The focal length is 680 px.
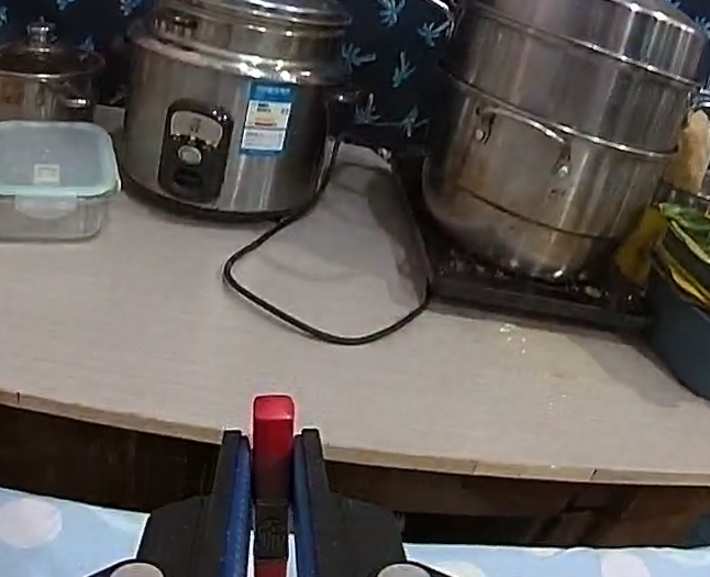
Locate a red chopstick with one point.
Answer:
(270, 439)

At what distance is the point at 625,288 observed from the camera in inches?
30.16

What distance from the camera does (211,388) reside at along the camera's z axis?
51.8cm

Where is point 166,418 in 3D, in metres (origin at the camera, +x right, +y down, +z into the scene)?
(-0.137, 0.096, 0.477)

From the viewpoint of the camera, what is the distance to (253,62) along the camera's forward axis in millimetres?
653

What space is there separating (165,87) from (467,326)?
1.308ft

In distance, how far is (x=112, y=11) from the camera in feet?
2.915

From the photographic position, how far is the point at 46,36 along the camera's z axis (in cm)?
79.9

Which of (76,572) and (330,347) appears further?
(330,347)

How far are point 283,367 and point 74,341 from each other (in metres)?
0.176

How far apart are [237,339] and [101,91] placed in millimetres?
521

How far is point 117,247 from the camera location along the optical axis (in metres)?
0.652

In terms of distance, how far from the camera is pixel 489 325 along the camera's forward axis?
705mm

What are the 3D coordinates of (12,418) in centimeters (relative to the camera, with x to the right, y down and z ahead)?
(-32.7, 12.8, 58.4)

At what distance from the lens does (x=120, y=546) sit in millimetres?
410

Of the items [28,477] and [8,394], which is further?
[28,477]

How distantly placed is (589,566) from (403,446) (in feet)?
0.601

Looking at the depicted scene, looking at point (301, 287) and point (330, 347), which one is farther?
point (301, 287)
